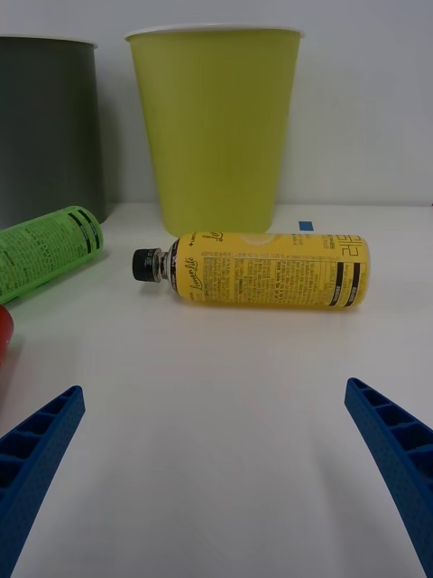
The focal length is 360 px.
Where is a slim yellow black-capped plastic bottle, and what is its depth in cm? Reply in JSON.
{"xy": [266, 268], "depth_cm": 29.5}
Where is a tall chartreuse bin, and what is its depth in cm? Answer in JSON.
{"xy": [217, 127], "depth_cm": 38.4}
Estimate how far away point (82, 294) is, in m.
0.356
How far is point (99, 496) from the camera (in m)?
0.182
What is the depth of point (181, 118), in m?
0.383
